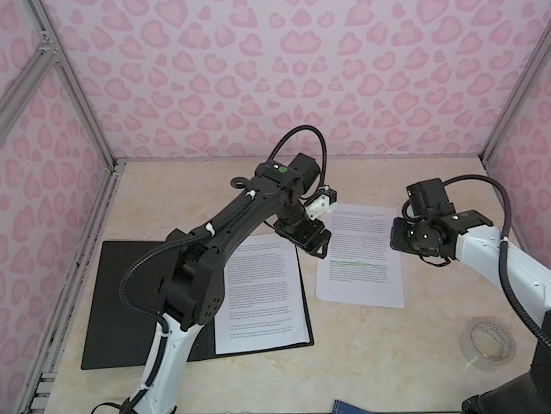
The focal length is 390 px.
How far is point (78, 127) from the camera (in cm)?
109.9
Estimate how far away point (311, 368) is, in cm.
83.8
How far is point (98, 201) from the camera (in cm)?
117.7
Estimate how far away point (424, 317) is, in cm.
91.4
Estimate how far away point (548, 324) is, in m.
0.455
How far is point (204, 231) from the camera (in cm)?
58.5
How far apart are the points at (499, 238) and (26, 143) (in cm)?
95.5
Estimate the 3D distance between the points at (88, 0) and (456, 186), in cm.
89.6
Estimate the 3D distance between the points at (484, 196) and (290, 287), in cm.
64.6
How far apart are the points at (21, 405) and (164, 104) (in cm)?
77.9
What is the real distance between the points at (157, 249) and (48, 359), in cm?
60.4
